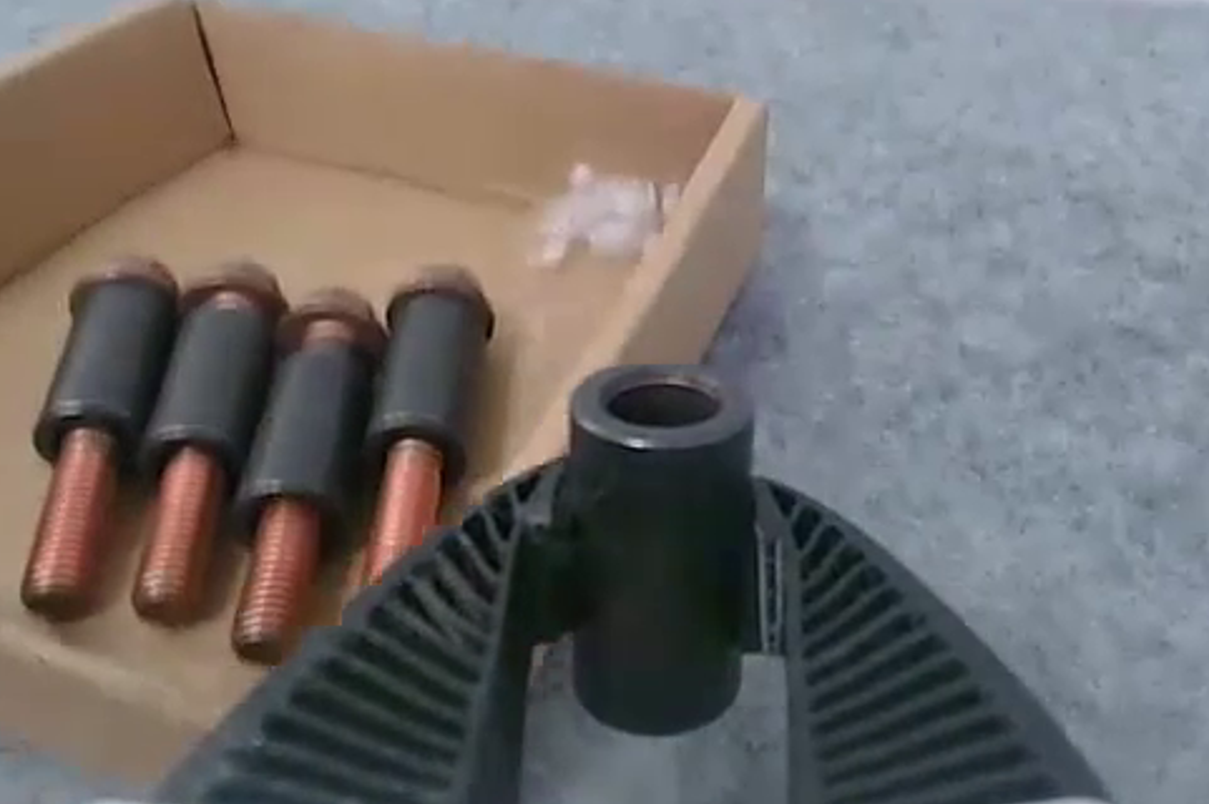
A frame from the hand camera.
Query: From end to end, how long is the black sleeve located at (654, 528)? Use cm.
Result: 3.7 centimetres
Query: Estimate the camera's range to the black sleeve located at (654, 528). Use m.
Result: 0.106 metres
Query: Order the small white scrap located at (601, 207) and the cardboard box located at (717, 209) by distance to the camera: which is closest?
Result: The cardboard box
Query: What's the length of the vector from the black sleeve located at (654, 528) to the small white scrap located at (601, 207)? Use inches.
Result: 6.1 inches
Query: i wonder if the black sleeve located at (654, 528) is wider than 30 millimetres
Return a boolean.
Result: False
